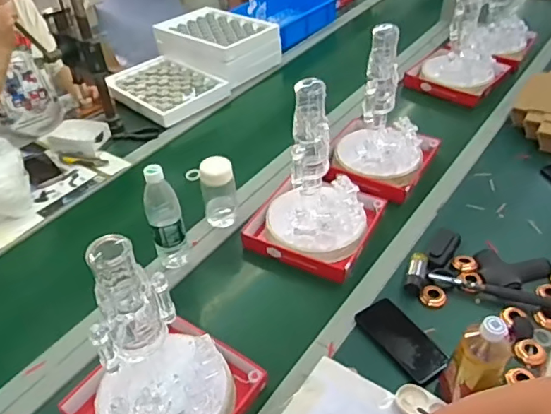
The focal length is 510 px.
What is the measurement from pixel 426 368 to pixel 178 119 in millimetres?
886

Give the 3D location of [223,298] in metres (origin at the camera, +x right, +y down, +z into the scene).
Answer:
(-0.111, 0.195, 1.087)

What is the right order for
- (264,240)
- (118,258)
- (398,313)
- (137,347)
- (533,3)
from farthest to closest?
(533,3), (264,240), (398,313), (137,347), (118,258)

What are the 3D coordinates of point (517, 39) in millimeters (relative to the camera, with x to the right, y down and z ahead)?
(662, -456, 1438)

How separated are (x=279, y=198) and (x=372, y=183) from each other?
215 millimetres

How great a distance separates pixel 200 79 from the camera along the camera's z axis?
1.466m

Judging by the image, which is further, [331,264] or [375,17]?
[375,17]

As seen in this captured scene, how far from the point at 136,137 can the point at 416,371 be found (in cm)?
89.5

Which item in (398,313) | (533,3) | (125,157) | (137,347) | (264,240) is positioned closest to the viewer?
(137,347)

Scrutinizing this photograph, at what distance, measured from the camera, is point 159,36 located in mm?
1557

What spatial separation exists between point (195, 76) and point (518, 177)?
88.7 cm

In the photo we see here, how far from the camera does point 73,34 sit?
4.056ft

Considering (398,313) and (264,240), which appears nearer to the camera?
(398,313)

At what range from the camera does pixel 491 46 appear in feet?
4.762

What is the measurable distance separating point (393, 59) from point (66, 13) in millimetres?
763

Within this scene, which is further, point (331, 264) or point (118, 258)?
point (331, 264)

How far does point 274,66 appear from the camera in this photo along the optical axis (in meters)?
1.556

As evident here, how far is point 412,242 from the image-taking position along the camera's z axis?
97.1cm

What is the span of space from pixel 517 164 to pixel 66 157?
3.527 ft

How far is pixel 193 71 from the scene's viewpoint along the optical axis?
1491 millimetres

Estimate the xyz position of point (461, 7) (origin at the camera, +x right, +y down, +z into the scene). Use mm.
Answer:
(452, -485, 1282)

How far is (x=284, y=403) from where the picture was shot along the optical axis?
2.537ft

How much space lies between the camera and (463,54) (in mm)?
1313
